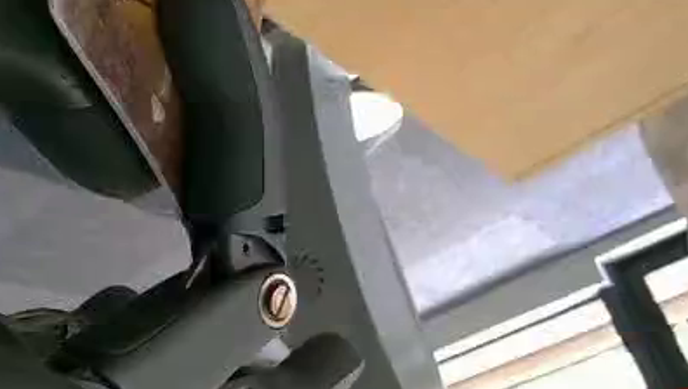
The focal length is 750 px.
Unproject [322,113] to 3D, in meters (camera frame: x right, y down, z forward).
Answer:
(-0.049, -0.161, 1.503)

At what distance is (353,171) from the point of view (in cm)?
155.7

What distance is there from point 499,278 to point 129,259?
82.72 inches

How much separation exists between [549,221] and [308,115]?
6.829 ft

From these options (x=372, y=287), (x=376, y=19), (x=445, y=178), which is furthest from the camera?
(x=445, y=178)

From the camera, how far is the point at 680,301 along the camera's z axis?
393.3 cm

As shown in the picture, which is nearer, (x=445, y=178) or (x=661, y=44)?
(x=661, y=44)

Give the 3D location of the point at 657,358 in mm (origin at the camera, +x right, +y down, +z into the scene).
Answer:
(1398, 742, 3713)

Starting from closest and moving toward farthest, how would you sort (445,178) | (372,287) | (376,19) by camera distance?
(376,19) → (372,287) → (445,178)

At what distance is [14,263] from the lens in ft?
7.121

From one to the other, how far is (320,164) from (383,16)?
41.59 inches

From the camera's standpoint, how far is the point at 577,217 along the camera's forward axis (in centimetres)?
340.4

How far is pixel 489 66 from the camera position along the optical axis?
1.438 ft

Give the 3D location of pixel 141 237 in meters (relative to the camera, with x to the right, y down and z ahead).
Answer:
(-0.627, 0.132, 2.262)

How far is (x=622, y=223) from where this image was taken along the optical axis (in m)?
3.659

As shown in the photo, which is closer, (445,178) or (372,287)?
(372,287)

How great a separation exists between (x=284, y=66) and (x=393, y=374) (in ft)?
2.185

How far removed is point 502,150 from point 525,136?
0.71 inches

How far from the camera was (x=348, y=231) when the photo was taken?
137.4cm

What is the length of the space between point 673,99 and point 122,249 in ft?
6.543

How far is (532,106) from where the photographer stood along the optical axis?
49.9cm

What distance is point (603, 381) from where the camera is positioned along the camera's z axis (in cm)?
395.8
